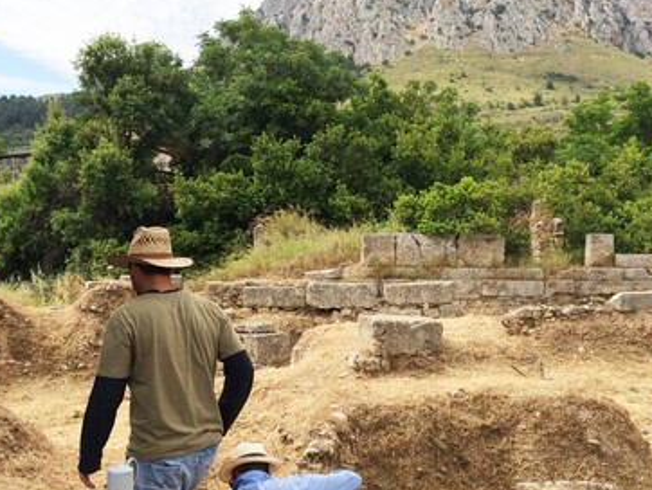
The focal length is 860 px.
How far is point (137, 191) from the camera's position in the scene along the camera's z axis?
18478 millimetres

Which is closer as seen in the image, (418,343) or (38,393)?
(418,343)

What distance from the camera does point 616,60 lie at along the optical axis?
3188 inches

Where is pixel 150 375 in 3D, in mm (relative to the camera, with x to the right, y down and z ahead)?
(-776, 577, 3741)

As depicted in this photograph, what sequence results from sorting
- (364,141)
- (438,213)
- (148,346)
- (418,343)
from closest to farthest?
1. (148,346)
2. (418,343)
3. (438,213)
4. (364,141)

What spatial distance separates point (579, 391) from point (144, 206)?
12.7 meters

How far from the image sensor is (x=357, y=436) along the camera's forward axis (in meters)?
6.77

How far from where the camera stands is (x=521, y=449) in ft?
23.5

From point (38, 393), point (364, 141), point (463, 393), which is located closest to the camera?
point (463, 393)

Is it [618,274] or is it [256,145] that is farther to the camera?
[256,145]

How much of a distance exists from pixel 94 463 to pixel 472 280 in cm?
1241

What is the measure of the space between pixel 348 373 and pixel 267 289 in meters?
5.25

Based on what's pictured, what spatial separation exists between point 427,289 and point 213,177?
6.26m

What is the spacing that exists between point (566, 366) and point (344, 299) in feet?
12.1

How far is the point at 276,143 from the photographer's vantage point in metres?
18.8

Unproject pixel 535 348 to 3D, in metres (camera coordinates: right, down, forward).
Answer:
(3.00, 1.49, 12.21)

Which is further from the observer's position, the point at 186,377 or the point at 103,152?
the point at 103,152

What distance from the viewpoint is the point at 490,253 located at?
15.7 metres

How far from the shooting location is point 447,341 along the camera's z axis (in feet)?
35.1

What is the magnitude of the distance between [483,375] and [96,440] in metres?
6.53

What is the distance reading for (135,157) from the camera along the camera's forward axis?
64.0 feet

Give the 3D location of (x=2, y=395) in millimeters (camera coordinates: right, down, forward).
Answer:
(-4396, 2043, 11470)

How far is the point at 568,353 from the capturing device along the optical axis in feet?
41.9
